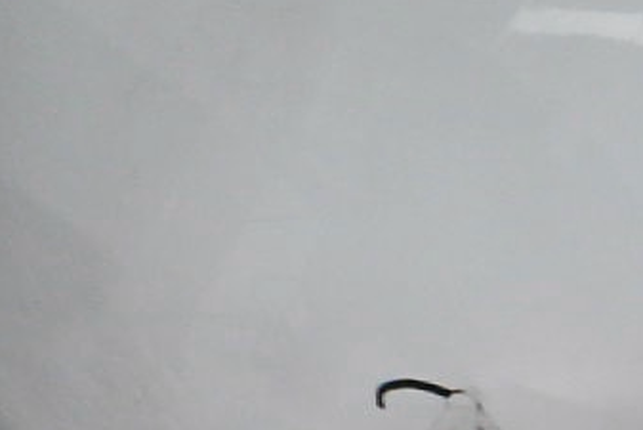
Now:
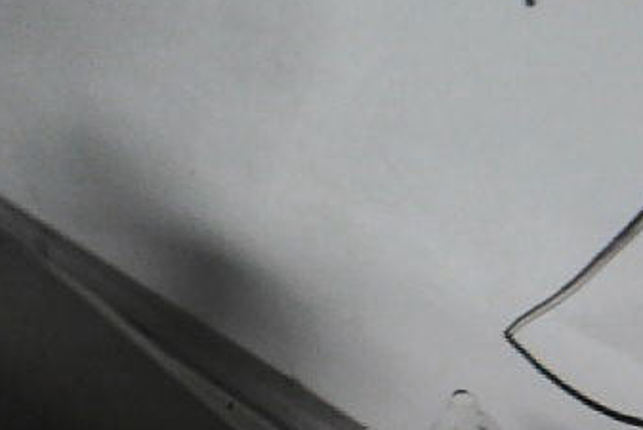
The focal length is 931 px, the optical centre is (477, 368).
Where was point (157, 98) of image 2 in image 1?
[22, 390]
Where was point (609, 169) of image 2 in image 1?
out of view
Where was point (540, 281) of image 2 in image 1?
out of view
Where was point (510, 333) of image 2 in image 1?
out of view
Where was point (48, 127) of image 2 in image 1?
out of view
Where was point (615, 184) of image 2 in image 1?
out of view
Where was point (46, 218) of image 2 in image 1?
out of view
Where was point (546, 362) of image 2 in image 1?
out of view
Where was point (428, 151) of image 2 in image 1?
out of view
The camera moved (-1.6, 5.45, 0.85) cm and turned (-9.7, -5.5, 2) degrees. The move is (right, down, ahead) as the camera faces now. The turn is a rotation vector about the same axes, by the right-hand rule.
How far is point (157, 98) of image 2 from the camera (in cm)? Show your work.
Same point in image 1: (22, 390)
Lens distortion: small
With the camera's turn undone = (22, 390) rotated by (9.7, 5.5, -2) degrees = (123, 248)
Shift in y = 248 - 98 = 150 px
Pixels from centre = 248 - 368 = -120 px
Depth = (focal length * move down - pixels from centre * move ahead) / shift = (931 * 5.45 - (-120) * 0.85) / 150 = (5073.95 - (-102)) / 150 = 5175.95 / 150 = 34.5 cm
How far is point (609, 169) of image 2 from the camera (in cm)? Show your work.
Same point in image 1: out of view, so can't triangulate
Depth: about 21.4 cm
